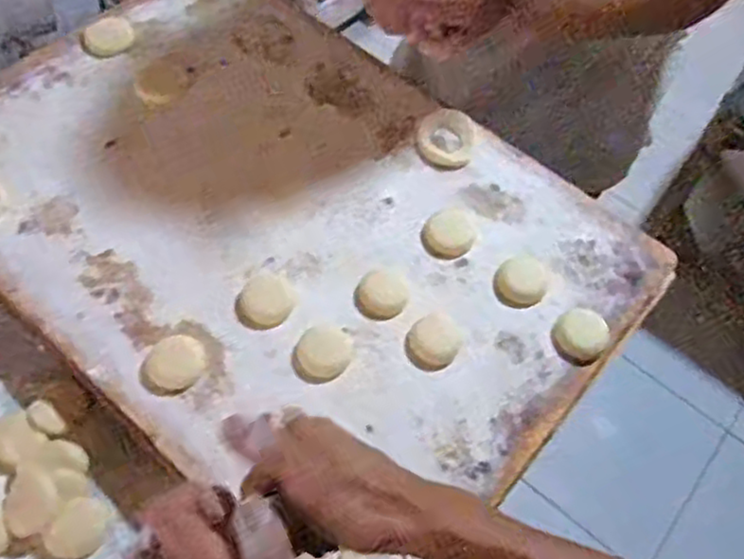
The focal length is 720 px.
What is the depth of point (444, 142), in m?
0.676
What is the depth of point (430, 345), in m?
0.570
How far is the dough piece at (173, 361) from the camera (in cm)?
54.6
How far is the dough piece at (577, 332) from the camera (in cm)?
57.9
